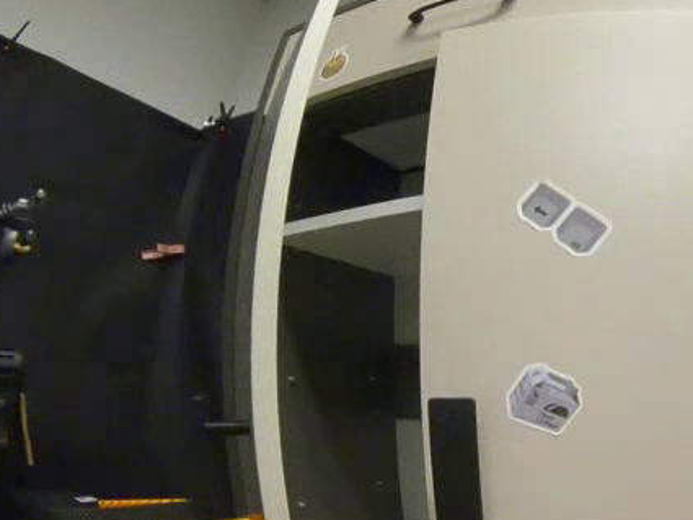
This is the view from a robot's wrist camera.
<question>Work out which of pixel column 357, row 232 and pixel column 439, row 149 is closer to the camera.</question>
<answer>Pixel column 439, row 149.</answer>
<question>Depth check: is pixel column 163, row 300 in front of pixel column 661, row 315 from the camera's point of view? Write 1 for yes and 0 for no.</question>
<answer>0</answer>
<question>does the camera sit more than 23 centimetres from pixel column 441, row 276
Write 1 for yes and 0 for no.</question>
<answer>1</answer>
<question>Which one's nearer, pixel column 468, row 186 or pixel column 675, row 515?</question>
<answer>Pixel column 675, row 515.</answer>
<question>If I drew a straight line from pixel column 163, row 300 to pixel column 441, row 276, how long would it be (centimetres)?</question>
<answer>112.6 centimetres.</answer>
